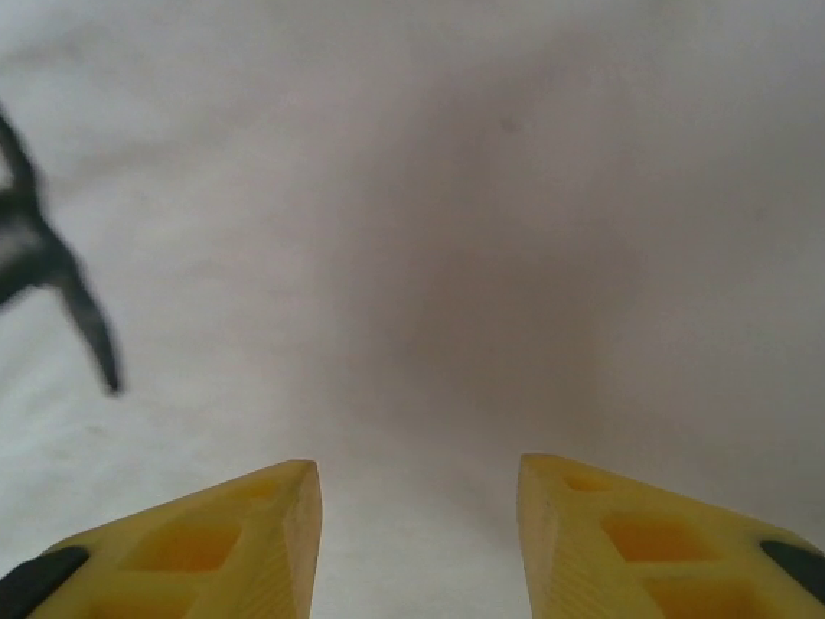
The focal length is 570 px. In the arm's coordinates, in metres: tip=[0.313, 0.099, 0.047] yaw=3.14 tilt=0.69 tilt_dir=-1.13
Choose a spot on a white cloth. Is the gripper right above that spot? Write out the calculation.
White cloth: at (426, 204)
Where the gripper would land: (468, 457)
Error right in the picture: about -0.008 m
Error up in the picture: about 0.057 m
Picture right, in the arm's axes = (cos(yaw), sin(yaw)) = (cos(3.14), sin(3.14)) = (-1.000, 0.002)
Picture up, in the arm's axes = (-sin(yaw), cos(yaw)) = (-0.002, -1.000)
Move = error right * picture right + error up * picture up = -0.008 * (-1.000, 0.002) + 0.057 * (-0.002, -1.000) = (0.008, -0.057) m
New position = tip + move = (0.313, 0.099) + (0.008, -0.057) = (0.321, 0.042) m
Distance to move = sqrt(0.008^2 + (-0.057)^2) = 0.058 m
Lined up (within 0.02 m)? 0.058 >= 0.02, so no
